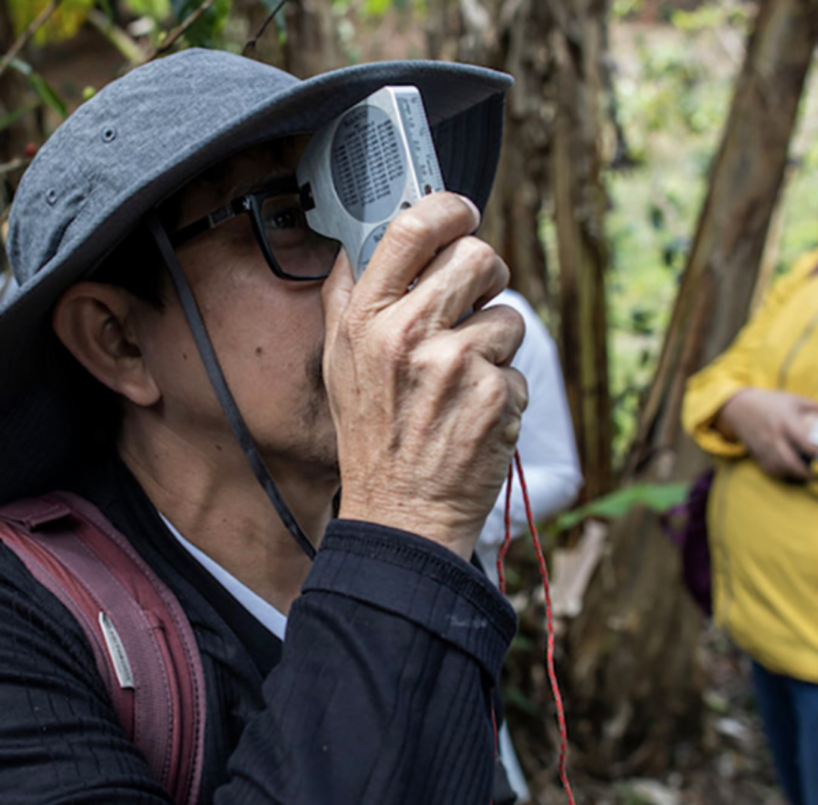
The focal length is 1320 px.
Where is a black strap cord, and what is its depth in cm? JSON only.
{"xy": [221, 386], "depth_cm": 54.1}
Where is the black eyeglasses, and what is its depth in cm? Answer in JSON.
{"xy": [276, 231], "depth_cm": 54.8}
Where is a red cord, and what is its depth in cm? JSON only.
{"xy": [507, 532], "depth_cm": 52.1}
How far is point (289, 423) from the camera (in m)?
0.552
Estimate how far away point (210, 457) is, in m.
0.585
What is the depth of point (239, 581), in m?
0.579
